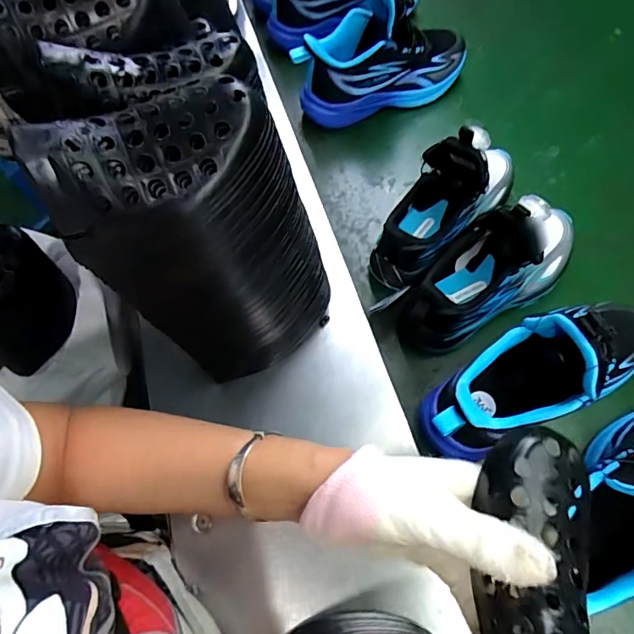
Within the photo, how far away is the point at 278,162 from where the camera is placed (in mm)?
315

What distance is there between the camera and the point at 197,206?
286mm

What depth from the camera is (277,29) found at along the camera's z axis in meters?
0.727

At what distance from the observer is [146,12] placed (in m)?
0.379

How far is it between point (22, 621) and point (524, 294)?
48.1 centimetres

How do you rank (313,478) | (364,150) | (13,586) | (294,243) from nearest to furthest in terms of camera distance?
(13,586) → (313,478) → (294,243) → (364,150)

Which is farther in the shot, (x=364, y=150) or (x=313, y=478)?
(x=364, y=150)

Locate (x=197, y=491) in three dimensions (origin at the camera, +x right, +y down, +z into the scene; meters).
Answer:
(-0.076, 0.111, 0.300)

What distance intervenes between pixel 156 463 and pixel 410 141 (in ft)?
1.746

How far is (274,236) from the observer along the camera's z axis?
1.136 ft

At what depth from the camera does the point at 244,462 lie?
28.6cm

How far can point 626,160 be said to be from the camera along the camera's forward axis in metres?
0.622

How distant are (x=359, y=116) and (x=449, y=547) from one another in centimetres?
58.1

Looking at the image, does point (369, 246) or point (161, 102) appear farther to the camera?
point (369, 246)

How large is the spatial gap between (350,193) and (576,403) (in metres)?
0.366

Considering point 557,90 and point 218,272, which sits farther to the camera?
point 557,90

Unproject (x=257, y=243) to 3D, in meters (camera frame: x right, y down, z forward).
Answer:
(-0.043, -0.052, 0.336)

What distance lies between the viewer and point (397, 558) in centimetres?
40.6

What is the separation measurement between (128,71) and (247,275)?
0.159 metres

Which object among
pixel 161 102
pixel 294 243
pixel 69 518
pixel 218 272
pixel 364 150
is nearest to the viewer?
pixel 69 518

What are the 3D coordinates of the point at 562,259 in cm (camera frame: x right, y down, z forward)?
(26.8, -6.3, 51.6)

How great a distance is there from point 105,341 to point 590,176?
0.625 meters

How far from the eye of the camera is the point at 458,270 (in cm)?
51.1
